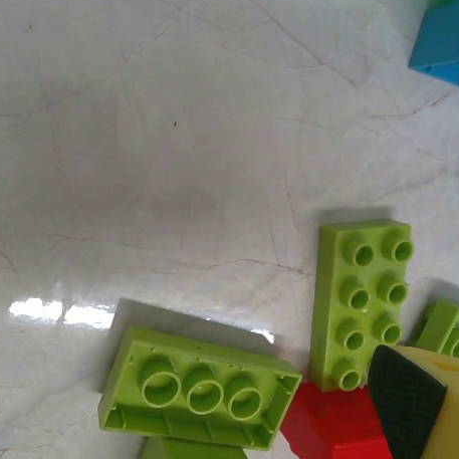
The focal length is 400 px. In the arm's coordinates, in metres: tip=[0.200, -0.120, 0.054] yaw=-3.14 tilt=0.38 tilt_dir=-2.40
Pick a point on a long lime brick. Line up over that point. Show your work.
Long lime brick: at (159, 378)
Spot straight below the gripper: (140, 303)
Error right in the image ≈ 0.003 m
Error up in the image ≈ -0.023 m
Image right, in the arm's axes = (cos(yaw), sin(yaw)) = (cos(-3.14), sin(-3.14)) = (-1.000, -0.002)
Image up, in the arm's axes = (-sin(yaw), cos(yaw)) = (0.002, -1.000)
Move = error right · image right + error up · image up = 0.003 · (-1.000, -0.002) + (-0.023) · (0.002, -1.000) = (-0.003, 0.023) m
Target = tip + move = (0.200, -0.120) + (-0.003, 0.023) = (0.197, -0.097) m
Length of the move = √((-0.003)² + 0.023²) = 0.023 m
Lined up before the move (within 0.02 m)? 0.023 ≥ 0.02, so no
